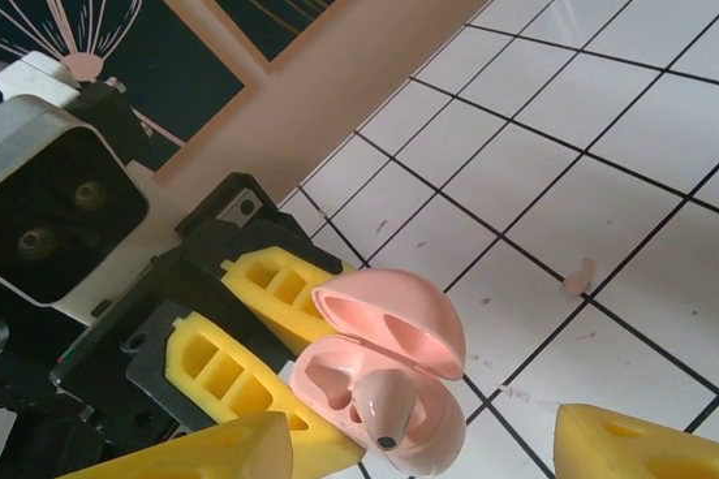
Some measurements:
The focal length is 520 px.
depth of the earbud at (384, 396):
10.8 centimeters.
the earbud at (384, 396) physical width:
1.3 centimeters.
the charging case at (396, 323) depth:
11.8 centimeters.
